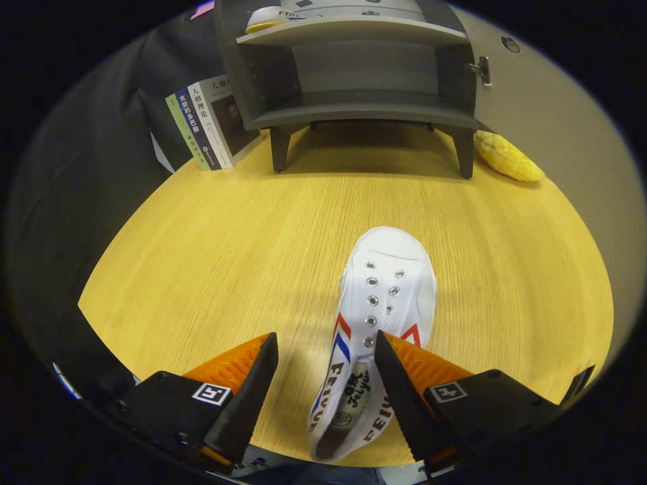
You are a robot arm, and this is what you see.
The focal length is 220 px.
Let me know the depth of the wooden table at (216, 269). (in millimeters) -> 249 mm or so.
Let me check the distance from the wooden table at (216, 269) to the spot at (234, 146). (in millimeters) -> I'd say 306 mm.
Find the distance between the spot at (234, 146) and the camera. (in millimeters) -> About 390 mm.
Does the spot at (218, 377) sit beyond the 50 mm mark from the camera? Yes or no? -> Yes.
